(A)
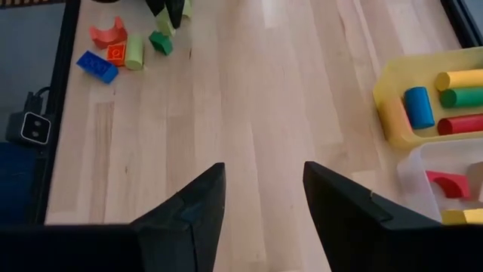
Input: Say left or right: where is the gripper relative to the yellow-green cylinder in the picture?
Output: right
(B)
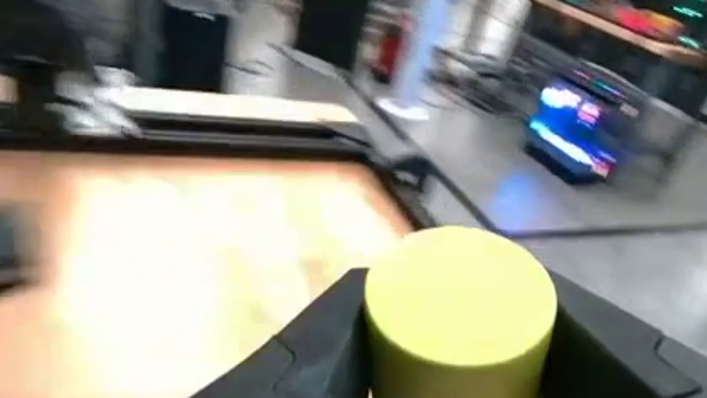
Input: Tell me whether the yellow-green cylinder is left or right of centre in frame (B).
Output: right
